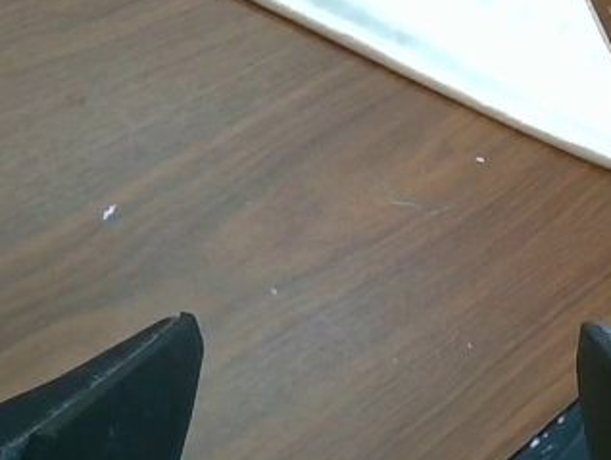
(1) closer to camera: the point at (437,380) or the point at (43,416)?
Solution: the point at (43,416)
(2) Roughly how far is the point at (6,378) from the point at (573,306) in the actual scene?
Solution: 318 mm
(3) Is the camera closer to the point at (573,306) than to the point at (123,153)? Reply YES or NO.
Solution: NO
